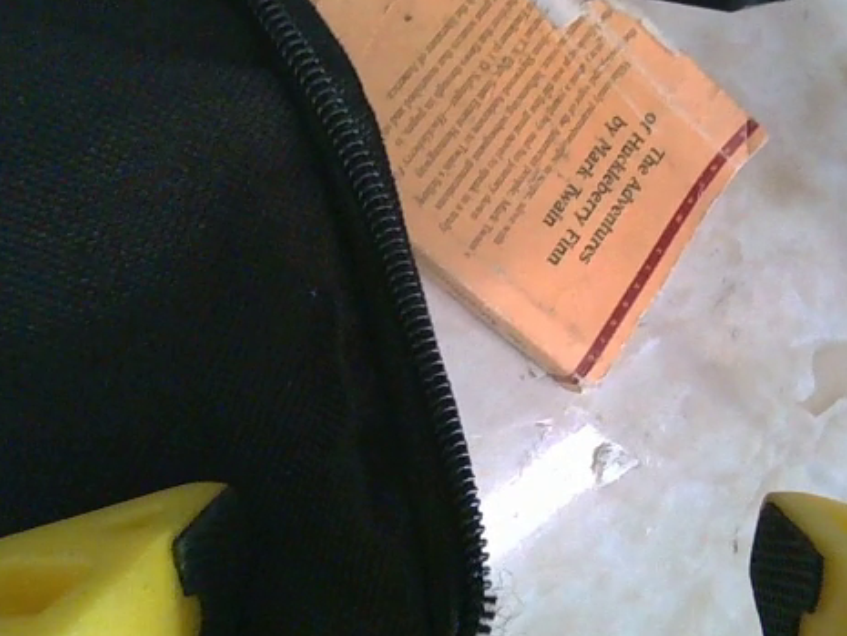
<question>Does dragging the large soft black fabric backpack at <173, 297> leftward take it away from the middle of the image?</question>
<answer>yes</answer>
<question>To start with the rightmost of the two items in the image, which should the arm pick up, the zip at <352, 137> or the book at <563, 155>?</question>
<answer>the book</answer>
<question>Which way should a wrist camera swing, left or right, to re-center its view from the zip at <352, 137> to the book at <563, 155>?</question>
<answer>right</answer>
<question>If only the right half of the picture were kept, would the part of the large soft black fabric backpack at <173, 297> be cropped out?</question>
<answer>yes</answer>
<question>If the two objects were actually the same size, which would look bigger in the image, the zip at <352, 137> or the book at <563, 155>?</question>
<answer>the zip</answer>
